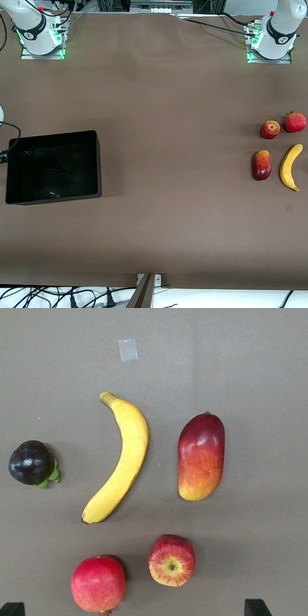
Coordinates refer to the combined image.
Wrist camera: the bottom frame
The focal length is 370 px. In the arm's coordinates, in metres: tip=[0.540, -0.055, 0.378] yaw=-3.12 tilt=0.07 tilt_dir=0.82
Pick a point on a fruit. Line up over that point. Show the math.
Fruit: pixel (99, 584)
Where the gripper would land: (167, 474)
Gap right in the picture ≈ -0.094 m
Gap up in the picture ≈ -0.141 m
Picture right, in the arm's axes = (cos(yaw), sin(yaw)) = (cos(-3.12), sin(-3.12)) = (-1.000, -0.022)
Picture up, in the arm's axes = (-sin(yaw), cos(yaw)) = (0.022, -1.000)
Move = gap right * picture right + gap up * picture up = -0.094 * (-1.000, -0.022) + (-0.141) * (0.022, -1.000) = (0.091, 0.143) m
Goal = tip + move = (0.540, -0.055) + (0.091, 0.143) = (0.631, 0.088) m
Length of the move = sqrt(0.091^2 + 0.143^2) = 0.169 m
Lined up before the move (within 0.02 m)? 0.169 >= 0.02, so no
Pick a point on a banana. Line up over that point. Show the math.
Banana: pixel (120, 461)
Where the gripper would land: (167, 474)
Gap right in the picture ≈ -0.062 m
Gap up in the picture ≈ 0.024 m
Picture right, in the arm's axes = (cos(yaw), sin(yaw)) = (cos(-3.12), sin(-3.12)) = (-1.000, -0.022)
Picture up, in the arm's axes = (-sin(yaw), cos(yaw)) = (0.022, -1.000)
Move = gap right * picture right + gap up * picture up = -0.062 * (-1.000, -0.022) + 0.024 * (0.022, -1.000) = (0.063, -0.023) m
Goal = tip + move = (0.540, -0.055) + (0.063, -0.023) = (0.603, -0.078) m
Length of the move = sqrt(0.063^2 + (-0.023)^2) = 0.067 m
Lined up before the move (within 0.02 m)? 0.067 >= 0.02, so no
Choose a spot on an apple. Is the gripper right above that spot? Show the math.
Apple: pixel (171, 561)
Where the gripper would land: (167, 474)
Gap right in the picture ≈ 0.006 m
Gap up in the picture ≈ -0.110 m
Picture right, in the arm's axes = (cos(yaw), sin(yaw)) = (cos(-3.12), sin(-3.12)) = (-1.000, -0.022)
Picture up, in the arm's axes = (-sin(yaw), cos(yaw)) = (0.022, -1.000)
Move = gap right * picture right + gap up * picture up = 0.006 * (-1.000, -0.022) + (-0.110) * (0.022, -1.000) = (-0.008, 0.110) m
Goal = tip + move = (0.540, -0.055) + (-0.008, 0.110) = (0.532, 0.055) m
Length of the move = sqrt((-0.008)^2 + 0.110^2) = 0.110 m
Lined up (within 0.02 m)? 0.110 >= 0.02, so no
